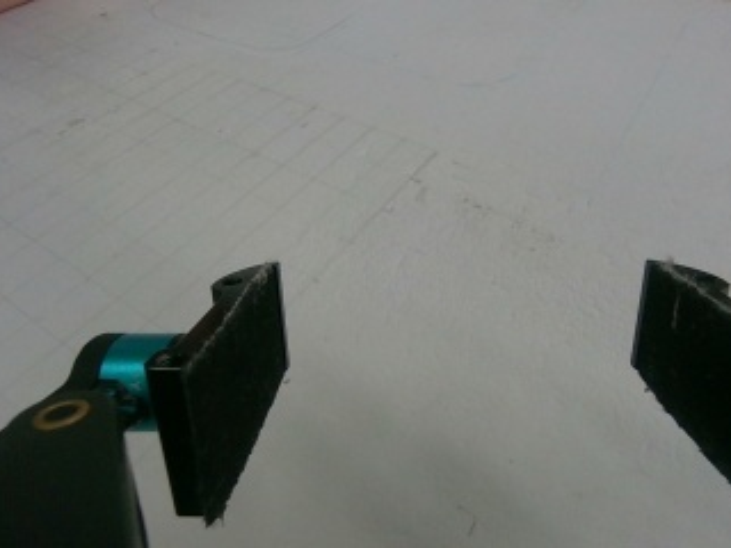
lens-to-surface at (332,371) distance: 170 millimetres
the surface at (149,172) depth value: 250 millimetres
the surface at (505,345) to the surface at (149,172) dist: 188 millimetres
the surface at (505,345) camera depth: 169 millimetres
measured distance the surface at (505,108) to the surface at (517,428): 178 millimetres
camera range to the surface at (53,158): 263 millimetres
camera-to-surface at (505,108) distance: 261 millimetres
